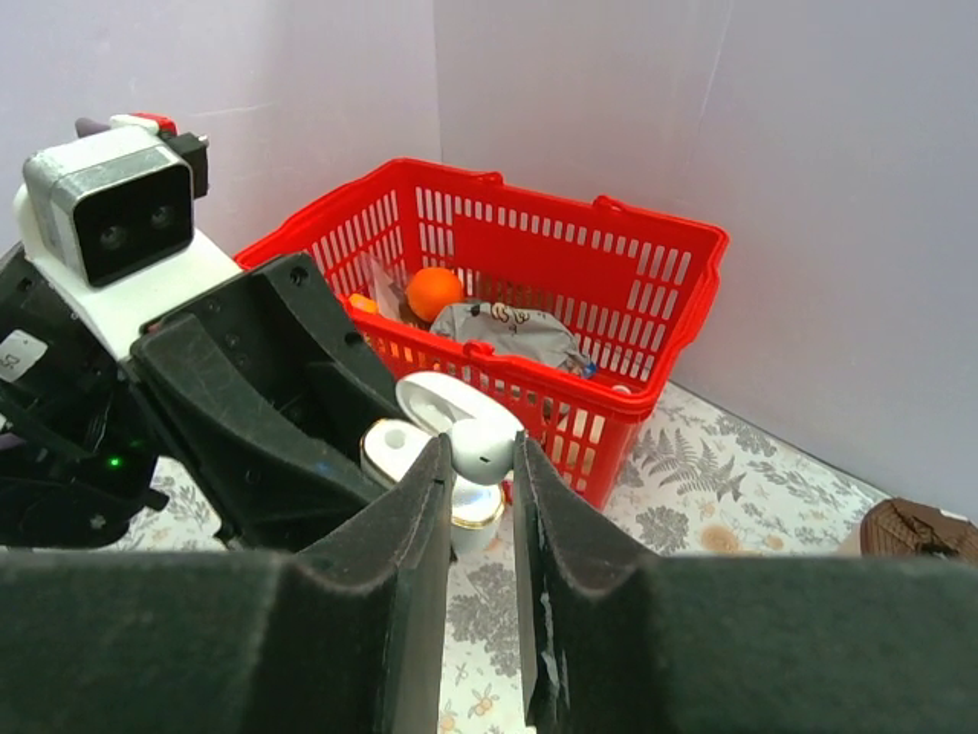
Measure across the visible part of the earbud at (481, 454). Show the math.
Actual size ~ 1.6 cm
Edges: (481, 421), (481, 483)
Size in pixels = 483 - 421 = 62 px
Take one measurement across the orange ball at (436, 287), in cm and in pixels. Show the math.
Actual size ~ 7.6 cm
Edges: (409, 306), (456, 275)
Size in pixels = sqrt((456 - 409)**2 + (306 - 275)**2) = 56 px
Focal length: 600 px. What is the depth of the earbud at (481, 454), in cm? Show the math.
Depth = focal length * actual size / size in pixels = 600 * 1.6 / 62 = 15.5 cm
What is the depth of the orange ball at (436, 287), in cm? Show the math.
Depth = focal length * actual size / size in pixels = 600 * 7.6 / 56 = 81.4 cm
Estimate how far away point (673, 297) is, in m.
0.72
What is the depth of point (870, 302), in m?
0.62
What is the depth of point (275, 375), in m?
0.23
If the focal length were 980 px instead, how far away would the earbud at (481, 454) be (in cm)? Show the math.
Depth = focal length * actual size / size in pixels = 980 * 1.6 / 62 = 25.3 cm
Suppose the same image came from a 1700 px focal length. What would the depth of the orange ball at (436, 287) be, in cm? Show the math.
Depth = focal length * actual size / size in pixels = 1700 * 7.6 / 56 = 230.7 cm
